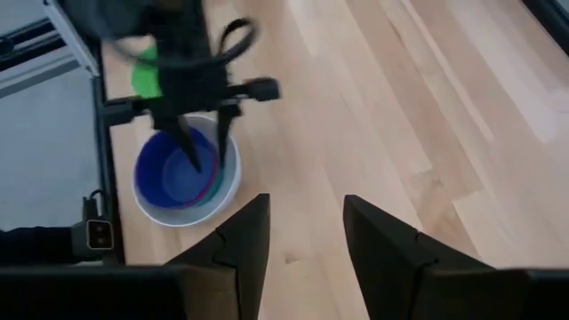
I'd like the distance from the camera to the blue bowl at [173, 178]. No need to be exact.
Approx. 45 cm.
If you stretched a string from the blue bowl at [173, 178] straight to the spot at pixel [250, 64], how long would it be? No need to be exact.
Approx. 23 cm.
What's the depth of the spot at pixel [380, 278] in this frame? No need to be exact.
Approx. 8 cm.
